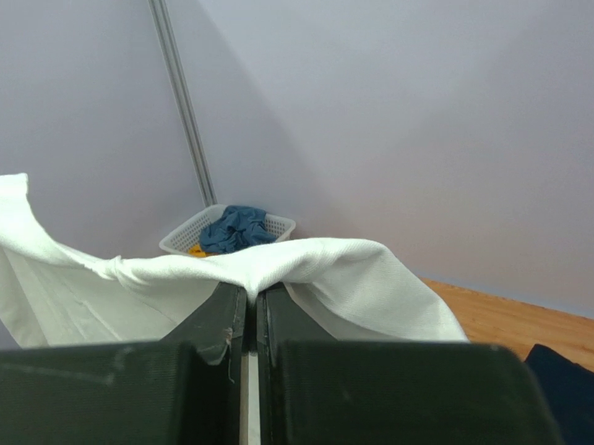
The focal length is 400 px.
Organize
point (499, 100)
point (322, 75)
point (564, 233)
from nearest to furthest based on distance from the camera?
point (499, 100) → point (564, 233) → point (322, 75)

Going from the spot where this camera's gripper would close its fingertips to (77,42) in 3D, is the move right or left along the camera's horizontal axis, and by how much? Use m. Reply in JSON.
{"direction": "left", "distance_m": 0.495}

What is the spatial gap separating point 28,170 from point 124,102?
30.6cm

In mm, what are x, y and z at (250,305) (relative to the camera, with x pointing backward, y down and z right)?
(-105, 22, -12)

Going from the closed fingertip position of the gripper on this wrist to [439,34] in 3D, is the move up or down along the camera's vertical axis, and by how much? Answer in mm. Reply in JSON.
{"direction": "up", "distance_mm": 358}

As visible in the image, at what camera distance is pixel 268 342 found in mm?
78

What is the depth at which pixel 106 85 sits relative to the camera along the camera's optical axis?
95.1 cm

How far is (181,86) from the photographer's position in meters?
1.131

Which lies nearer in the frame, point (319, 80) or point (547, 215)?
point (547, 215)

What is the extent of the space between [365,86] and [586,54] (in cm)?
36.6

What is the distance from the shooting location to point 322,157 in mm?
1010

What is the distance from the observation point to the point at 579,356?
2.604 feet

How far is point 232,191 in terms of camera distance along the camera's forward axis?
1253 mm

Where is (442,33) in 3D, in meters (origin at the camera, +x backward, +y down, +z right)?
(-0.743, -0.341, 0.260)

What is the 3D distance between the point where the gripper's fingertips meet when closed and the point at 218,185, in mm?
1160

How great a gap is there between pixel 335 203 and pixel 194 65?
540 mm

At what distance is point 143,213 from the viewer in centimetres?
111.0

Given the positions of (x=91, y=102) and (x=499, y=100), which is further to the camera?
(x=91, y=102)

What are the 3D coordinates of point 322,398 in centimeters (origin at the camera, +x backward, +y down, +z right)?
(-3.2, 1.4, 0.2)

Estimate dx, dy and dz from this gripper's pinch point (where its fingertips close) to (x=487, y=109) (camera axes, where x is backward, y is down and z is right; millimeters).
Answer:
(-621, -226, 364)

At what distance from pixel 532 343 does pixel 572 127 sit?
41.5 cm

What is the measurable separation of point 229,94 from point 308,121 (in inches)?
9.76

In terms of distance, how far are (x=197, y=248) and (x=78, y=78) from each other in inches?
22.65

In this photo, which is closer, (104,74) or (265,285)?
(265,285)

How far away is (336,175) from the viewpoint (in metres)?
1.019

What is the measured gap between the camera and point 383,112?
87.3cm

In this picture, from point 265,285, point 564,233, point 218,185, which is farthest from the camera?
point 218,185
